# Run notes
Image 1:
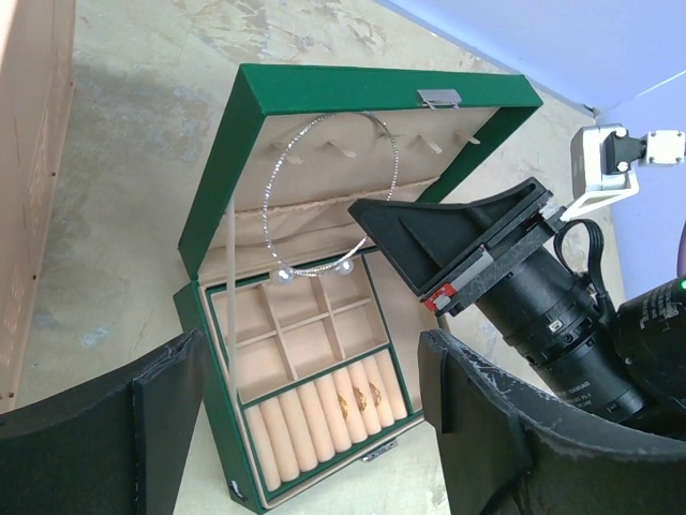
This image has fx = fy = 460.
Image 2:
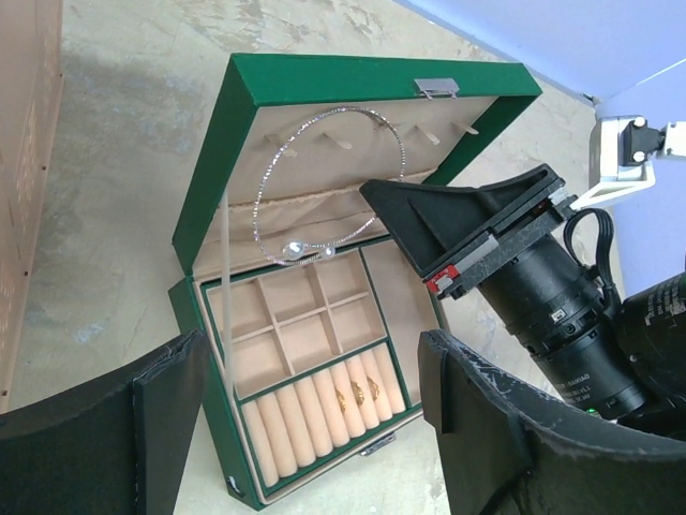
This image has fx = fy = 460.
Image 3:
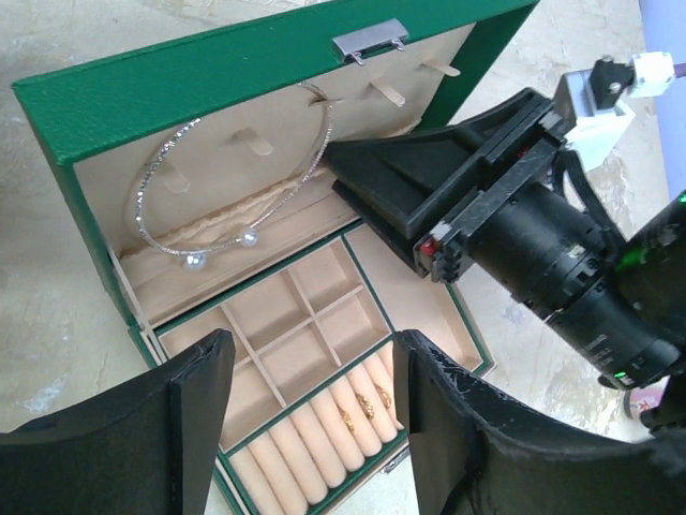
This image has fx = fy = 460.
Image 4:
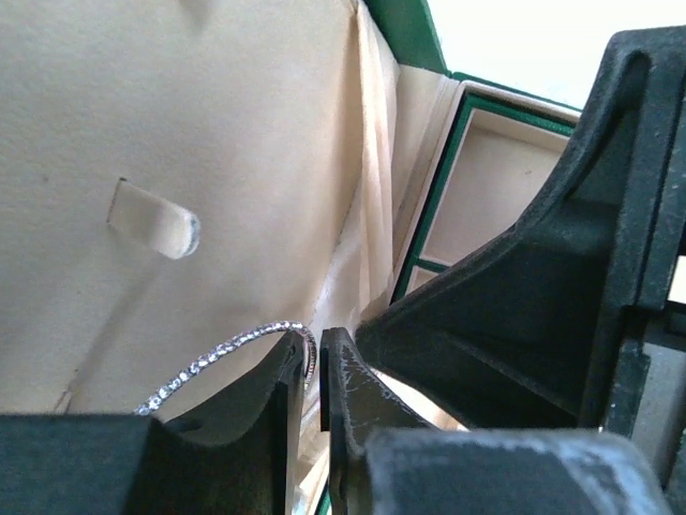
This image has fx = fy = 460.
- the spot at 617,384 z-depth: 87 mm
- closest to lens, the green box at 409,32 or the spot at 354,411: the spot at 354,411
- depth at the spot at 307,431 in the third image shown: 315 mm
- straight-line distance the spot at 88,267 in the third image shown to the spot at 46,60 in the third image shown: 145 mm
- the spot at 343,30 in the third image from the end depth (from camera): 547 mm
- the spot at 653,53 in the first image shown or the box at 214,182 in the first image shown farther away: the spot at 653,53 in the first image shown
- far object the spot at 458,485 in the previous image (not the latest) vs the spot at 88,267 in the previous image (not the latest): the spot at 88,267 in the previous image (not the latest)
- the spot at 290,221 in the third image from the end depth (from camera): 353 mm
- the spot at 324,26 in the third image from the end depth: 531 mm
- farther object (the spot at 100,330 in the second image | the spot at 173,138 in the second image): the spot at 173,138 in the second image
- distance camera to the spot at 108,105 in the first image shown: 384 mm
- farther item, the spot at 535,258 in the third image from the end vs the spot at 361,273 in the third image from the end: the spot at 361,273 in the third image from the end
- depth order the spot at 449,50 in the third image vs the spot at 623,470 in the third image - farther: the spot at 449,50 in the third image
